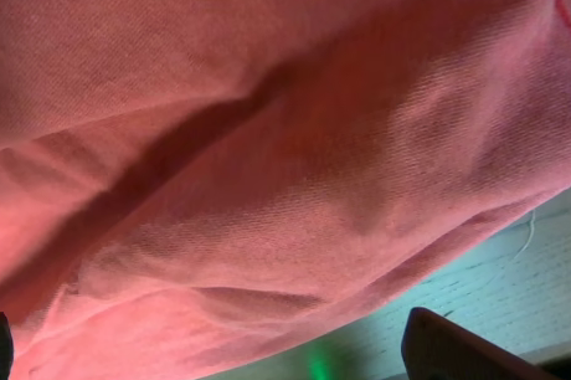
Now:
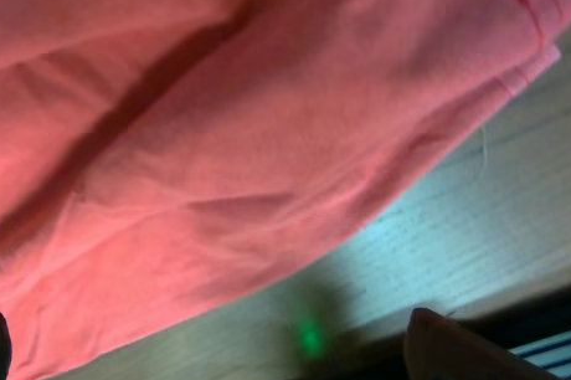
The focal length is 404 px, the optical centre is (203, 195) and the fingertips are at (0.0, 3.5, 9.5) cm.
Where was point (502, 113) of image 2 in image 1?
[560, 196]
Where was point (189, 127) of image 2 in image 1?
[199, 234]
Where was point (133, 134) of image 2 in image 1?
[132, 230]
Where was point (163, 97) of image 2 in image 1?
[166, 185]
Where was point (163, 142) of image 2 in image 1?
[167, 245]
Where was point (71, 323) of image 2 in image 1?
out of view
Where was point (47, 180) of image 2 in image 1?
[36, 256]
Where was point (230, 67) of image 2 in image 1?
[249, 158]
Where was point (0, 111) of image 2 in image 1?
out of view
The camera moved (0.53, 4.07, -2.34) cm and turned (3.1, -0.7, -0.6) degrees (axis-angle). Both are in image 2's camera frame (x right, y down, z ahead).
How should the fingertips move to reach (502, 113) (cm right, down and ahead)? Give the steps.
In image 1: (560, 196)
Lens distortion: small
With the camera's turn undone = (560, 196) rotated by (-3.1, 0.7, 0.6) degrees = (569, 222)
Parallax in y = 222 - 113 = 109 px
Pixels from centre = 222 - 195 = 27 px
Depth = (focal length * move down - pixels from centre * move ahead) / parallax = (404 * 4.07 - 27 * (-2.34)) / 109 = (1644.28 - (-63.18)) / 109 = 1707.46 / 109 = 15.7 cm
Right of the camera ~ 11.8 cm
Down from the camera ~ -3.2 cm
Offset = (right, down, depth) - fingertips = (11.8, -3.2, 15.7) - (0.0, 3.5, 9.5) = (11.8, -6.7, 6.2) cm
Between the fingers? no
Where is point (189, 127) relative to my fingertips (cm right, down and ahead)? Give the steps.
In image 1: (199, 234)
Lens distortion: small
With the camera's turn undone = (199, 234) rotated by (-3.1, 0.7, 0.6) degrees = (203, 256)
Parallax in y = 256 - 127 = 129 px
Pixels from centre = 256 - 195 = 61 px
Depth = (focal length * move down - pixels from centre * move ahead) / parallax = (404 * 4.07 - 61 * (-2.34)) / 129 = (1644.28 - (-142.74)) / 129 = 1787.02 / 129 = 13.9 cm
Right of the camera = (x - centre x) * depth / focal length = (189 - 203) * 13.9 / 404 = -0.5 cm
Down from the camera = (y - centre y) * depth / focal length = (127 - 195) * 13.9 / 404 = -2.3 cm
Offset = (right, down, depth) - fingertips = (-0.5, -2.3, 13.9) - (0.0, 3.5, 9.5) = (-0.5, -5.8, 4.4) cm
Between the fingers? no
